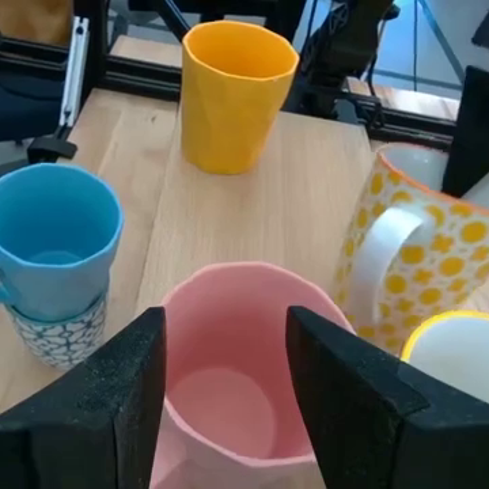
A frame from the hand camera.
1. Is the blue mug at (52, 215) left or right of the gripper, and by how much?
0.11 m to the left
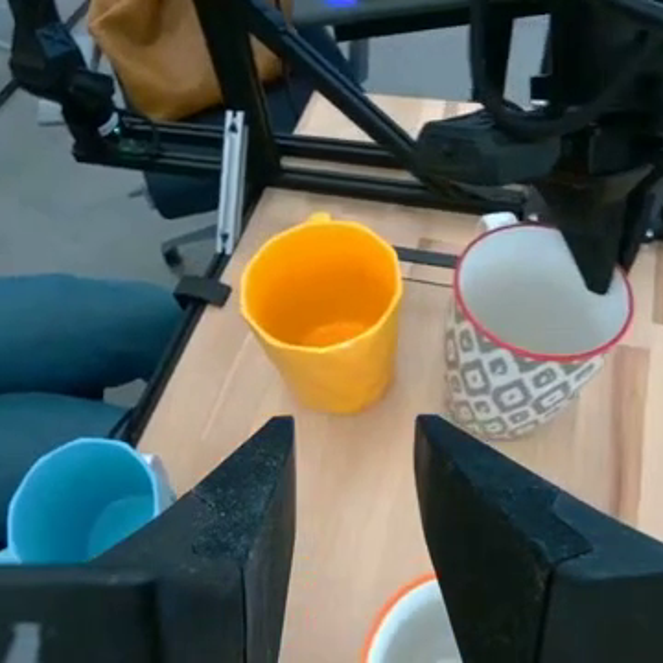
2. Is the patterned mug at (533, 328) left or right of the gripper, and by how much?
0.11 m to the right
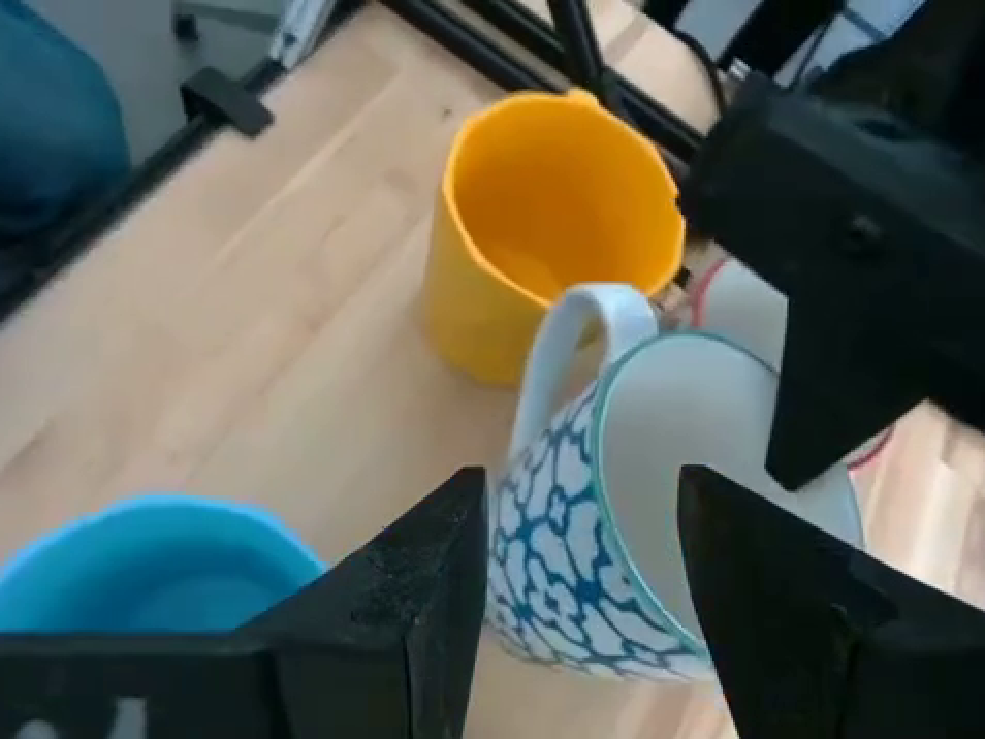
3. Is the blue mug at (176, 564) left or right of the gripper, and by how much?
0.12 m to the left
